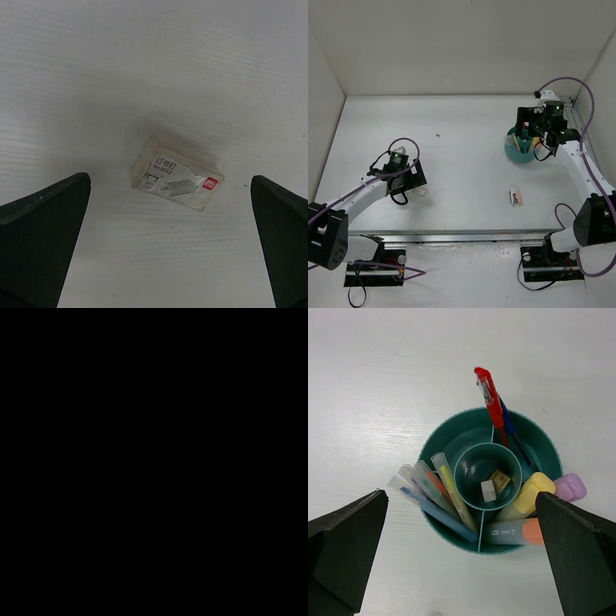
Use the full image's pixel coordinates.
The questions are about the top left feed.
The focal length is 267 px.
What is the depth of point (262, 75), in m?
0.173
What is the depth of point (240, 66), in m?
0.167
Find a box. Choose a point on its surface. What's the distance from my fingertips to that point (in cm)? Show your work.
Where the fingertips would meet: at (168, 179), depth ≈ 14.9 cm
Box: at (176, 175), depth ≈ 16.5 cm
Ahead = object depth - fingertip depth = 16.5 - 14.9 = 1.6 cm
Right of the fingertips ≈ 0.4 cm
Down from the fingertips ≈ 0.0 cm
Distance = √(ahead² + right² + down²) = √(1.6² + 0.4² + 0.0²) = 1.6 cm
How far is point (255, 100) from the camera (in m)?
0.179
